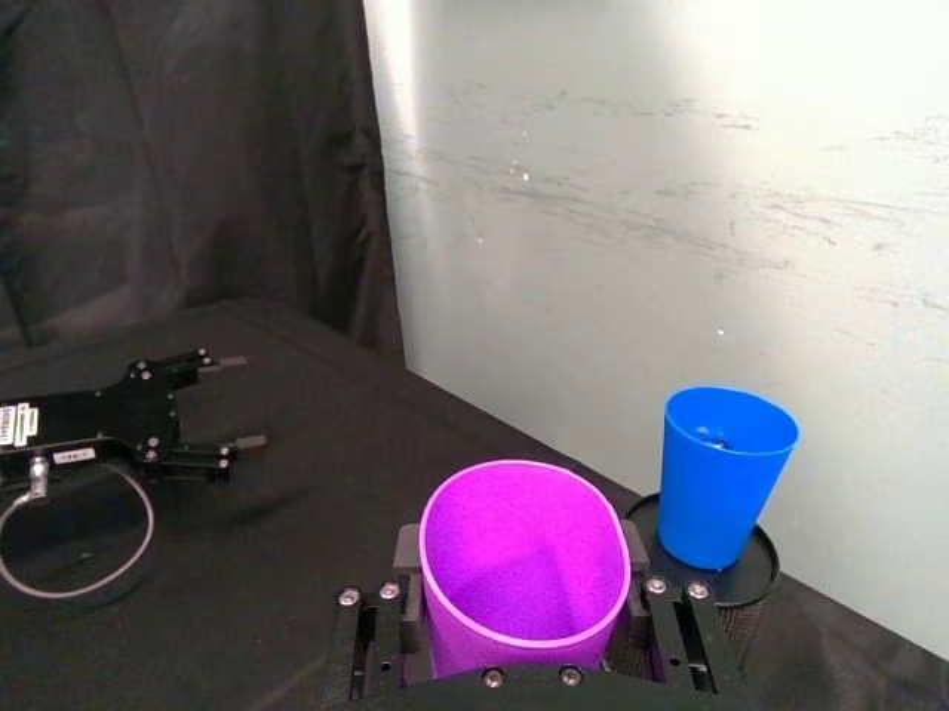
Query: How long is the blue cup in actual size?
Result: about 9.5 cm
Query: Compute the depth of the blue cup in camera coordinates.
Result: about 27.6 cm
